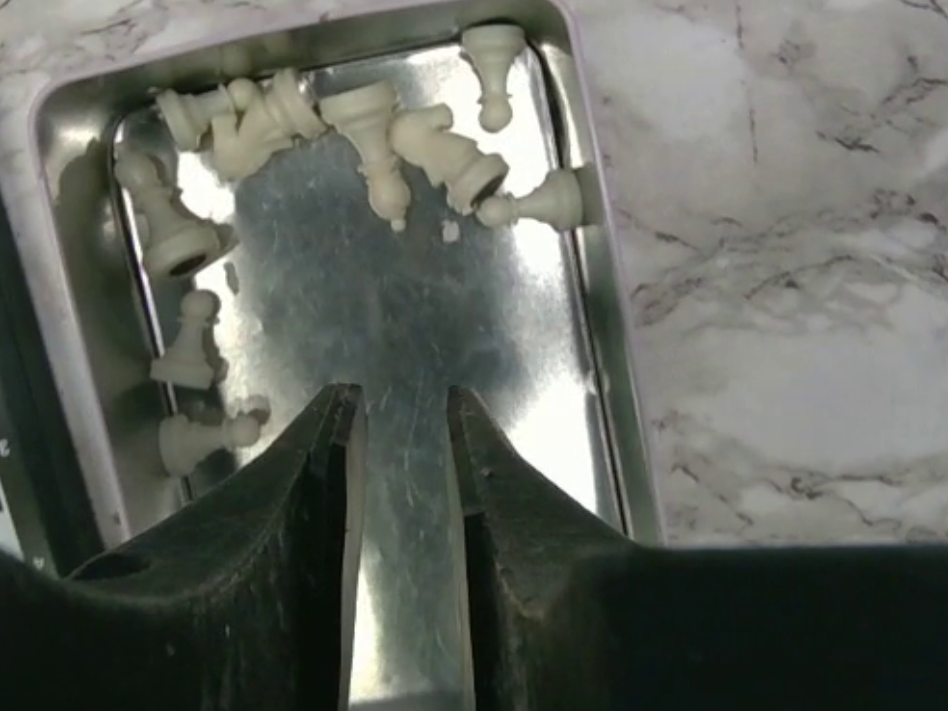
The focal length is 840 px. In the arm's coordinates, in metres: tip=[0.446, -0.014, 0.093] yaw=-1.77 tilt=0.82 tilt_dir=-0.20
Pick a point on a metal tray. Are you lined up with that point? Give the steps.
Metal tray: at (459, 313)
Where the gripper would land if it went straight down: (414, 355)
Gap right in the image: about 0.012 m
Gap up in the image: about 0.012 m
Image right, in the arm's axes = (cos(yaw), sin(yaw)) = (cos(-1.77), sin(-1.77)) = (-0.198, -0.980)
Image up, in the arm's axes = (-sin(yaw), cos(yaw)) = (0.980, -0.198)
Move = gap right * image right + gap up * image up = 0.012 * (-0.198, -0.980) + 0.012 * (0.980, -0.198) = (0.009, -0.014) m
New position = tip + move = (0.446, -0.014) + (0.009, -0.014) = (0.455, -0.028) m
Length of the move = sqrt(0.009^2 + (-0.014)^2) = 0.017 m
Lined up (within 0.02 m)? 0.017 < 0.02, so yes
